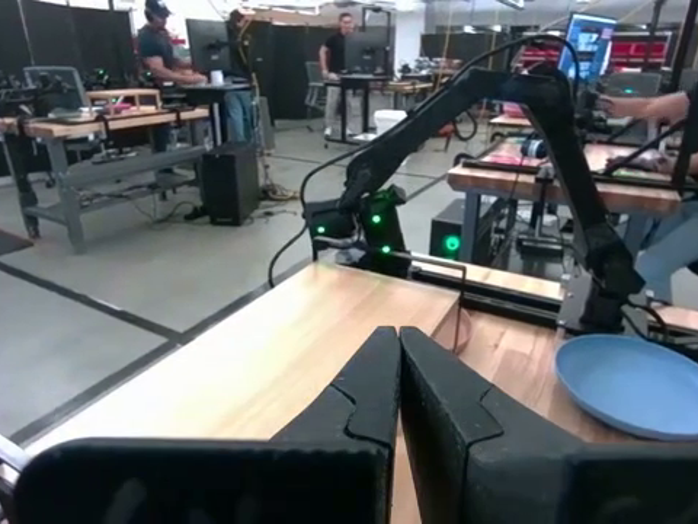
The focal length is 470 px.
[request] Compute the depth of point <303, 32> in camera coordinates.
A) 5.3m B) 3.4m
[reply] A) 5.3m
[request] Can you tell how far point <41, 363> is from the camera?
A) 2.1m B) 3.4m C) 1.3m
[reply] A) 2.1m
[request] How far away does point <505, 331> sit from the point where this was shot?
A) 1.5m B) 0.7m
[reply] B) 0.7m
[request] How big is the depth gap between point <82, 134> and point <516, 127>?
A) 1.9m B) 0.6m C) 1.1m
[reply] B) 0.6m
